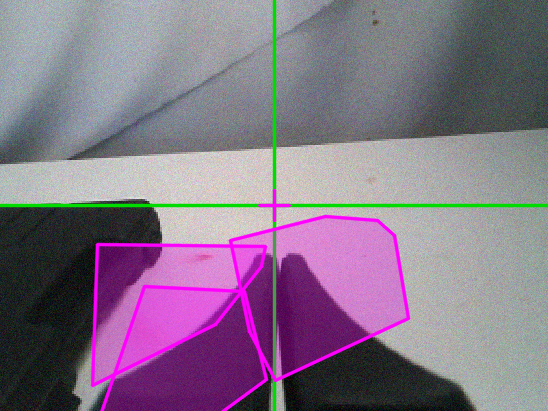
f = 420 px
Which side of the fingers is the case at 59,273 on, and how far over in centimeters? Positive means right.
-19.0
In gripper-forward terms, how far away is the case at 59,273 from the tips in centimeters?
23.2
